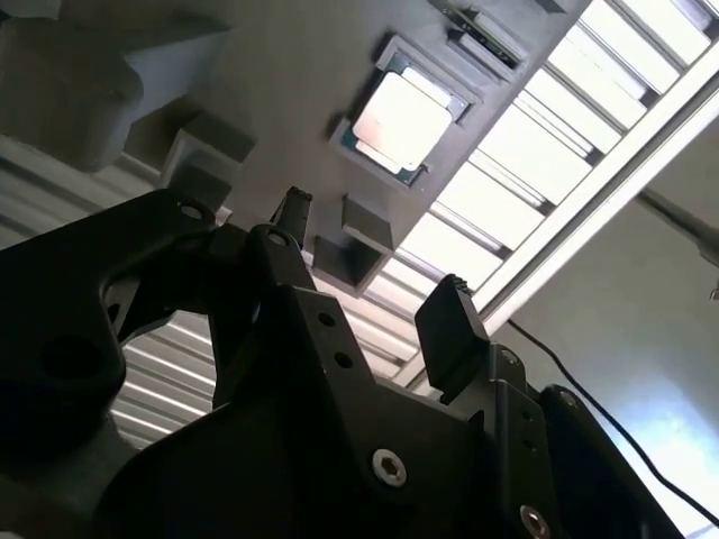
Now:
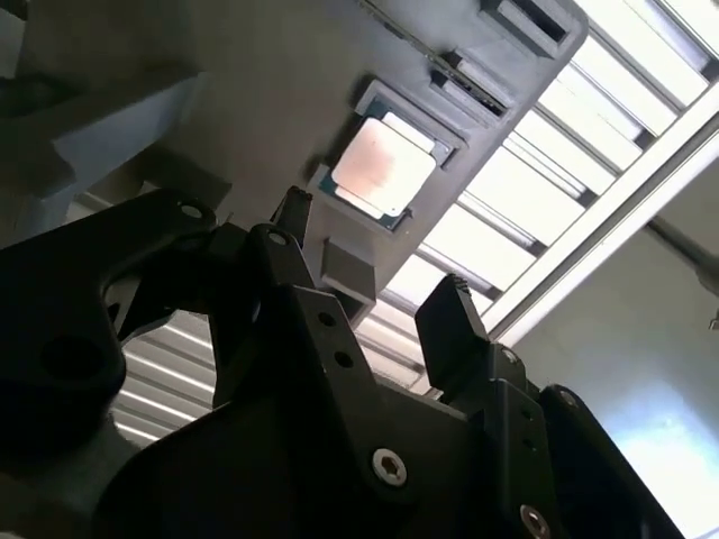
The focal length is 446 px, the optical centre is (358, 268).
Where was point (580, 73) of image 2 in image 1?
[588, 33]
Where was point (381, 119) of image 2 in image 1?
[401, 74]
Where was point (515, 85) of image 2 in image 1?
[526, 42]
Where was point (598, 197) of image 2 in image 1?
[604, 155]
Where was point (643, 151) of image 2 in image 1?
[647, 109]
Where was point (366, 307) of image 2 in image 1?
[384, 257]
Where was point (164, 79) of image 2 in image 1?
[200, 28]
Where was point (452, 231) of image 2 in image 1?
[464, 190]
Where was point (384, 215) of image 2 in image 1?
[402, 169]
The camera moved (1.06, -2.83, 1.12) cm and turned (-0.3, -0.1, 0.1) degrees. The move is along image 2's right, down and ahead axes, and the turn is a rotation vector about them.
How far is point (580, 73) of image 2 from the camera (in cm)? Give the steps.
In image 1: (588, 33)
Lens distortion: small
With the camera's turn undone = (588, 33) rotated by (0.3, 0.1, -0.1) degrees = (589, 29)
Shift in y = 29 - 73 = -44 px
Pixels from centre = 29 - 268 = -239 px
Depth = (focal length × move down - pixels from centre × move ahead) / shift = (446 × (-2.83) - (-239) × 1.12) / (-44) = (-1262.18 - (-267.68)) / (-44) = -994.5 / (-44) = 22.6 cm
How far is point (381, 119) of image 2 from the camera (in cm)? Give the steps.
In image 1: (401, 74)
Lens distortion: small
With the camera's turn undone = (401, 74) rotated by (0.3, 0.1, -0.1) degrees = (402, 71)
Shift in y = 71 - 119 = -48 px
Pixels from centre = 71 - 268 = -197 px
Depth = (focal length × move down - pixels from centre × move ahead) / shift = (446 × (-2.83) - (-197) × 1.12) / (-48) = (-1262.18 - (-220.64)) / (-48) = -1041.54 / (-48) = 21.7 cm
